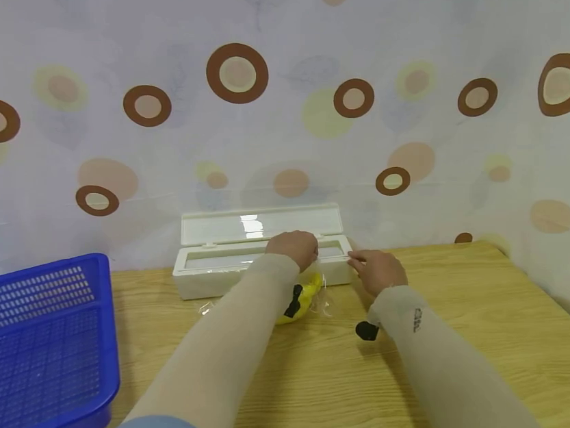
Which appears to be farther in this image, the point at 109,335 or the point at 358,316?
the point at 358,316

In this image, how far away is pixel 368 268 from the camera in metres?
0.57

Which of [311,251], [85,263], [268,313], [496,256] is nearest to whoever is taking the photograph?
[268,313]

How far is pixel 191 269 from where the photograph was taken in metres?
0.63

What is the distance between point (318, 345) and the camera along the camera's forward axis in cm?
55.7

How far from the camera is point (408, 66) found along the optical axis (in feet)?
1.91

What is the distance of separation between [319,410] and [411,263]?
390mm

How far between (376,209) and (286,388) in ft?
1.42

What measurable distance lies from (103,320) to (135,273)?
0.25 meters

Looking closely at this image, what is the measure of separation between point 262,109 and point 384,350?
19.69 inches

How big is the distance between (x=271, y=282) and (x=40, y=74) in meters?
0.48

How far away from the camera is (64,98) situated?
0.55 meters

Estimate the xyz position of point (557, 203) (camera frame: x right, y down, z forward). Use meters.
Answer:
(0.486, -0.022, 0.583)

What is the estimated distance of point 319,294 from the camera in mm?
609

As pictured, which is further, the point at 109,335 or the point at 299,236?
the point at 299,236

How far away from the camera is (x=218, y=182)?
2.235ft

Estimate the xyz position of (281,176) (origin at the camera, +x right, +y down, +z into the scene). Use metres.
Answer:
(-0.006, -0.085, 0.690)

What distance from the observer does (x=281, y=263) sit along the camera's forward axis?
47.9cm

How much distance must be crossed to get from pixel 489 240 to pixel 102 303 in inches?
30.79

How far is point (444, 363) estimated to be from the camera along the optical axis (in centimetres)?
36.4

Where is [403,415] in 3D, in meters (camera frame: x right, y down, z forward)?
(0.158, 0.299, 0.444)

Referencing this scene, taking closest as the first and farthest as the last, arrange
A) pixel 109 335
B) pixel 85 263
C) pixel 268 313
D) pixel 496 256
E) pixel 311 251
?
1. pixel 268 313
2. pixel 109 335
3. pixel 311 251
4. pixel 85 263
5. pixel 496 256
